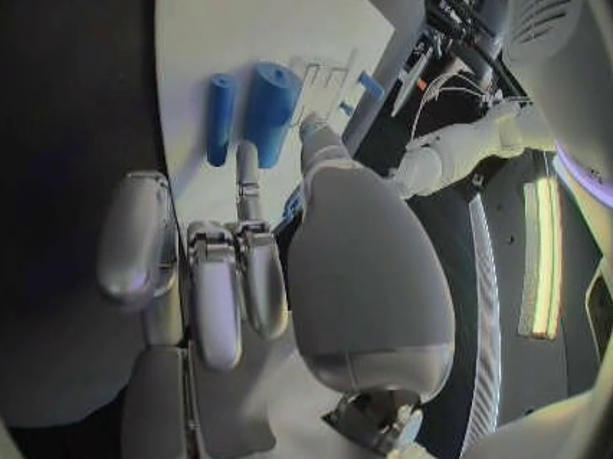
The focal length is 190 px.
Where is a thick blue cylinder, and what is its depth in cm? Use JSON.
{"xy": [271, 110], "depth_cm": 12.1}
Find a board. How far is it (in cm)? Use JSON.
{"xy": [220, 3], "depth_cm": 7.4}
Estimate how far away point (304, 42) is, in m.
0.140
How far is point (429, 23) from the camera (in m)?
0.464
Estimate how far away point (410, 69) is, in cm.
126.7
